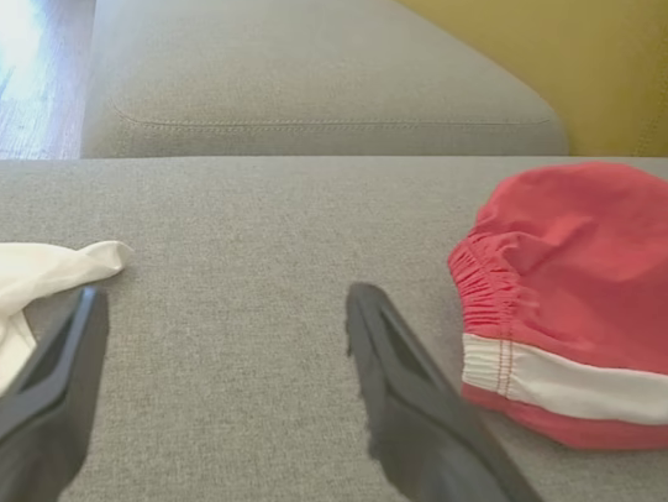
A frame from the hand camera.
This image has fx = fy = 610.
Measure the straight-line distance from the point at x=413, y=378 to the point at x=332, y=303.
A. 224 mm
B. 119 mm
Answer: A
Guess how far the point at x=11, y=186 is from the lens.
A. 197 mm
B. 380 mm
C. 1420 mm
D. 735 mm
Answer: B
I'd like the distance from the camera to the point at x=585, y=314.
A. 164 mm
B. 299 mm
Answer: B
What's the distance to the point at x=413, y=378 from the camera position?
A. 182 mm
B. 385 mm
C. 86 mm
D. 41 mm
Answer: C
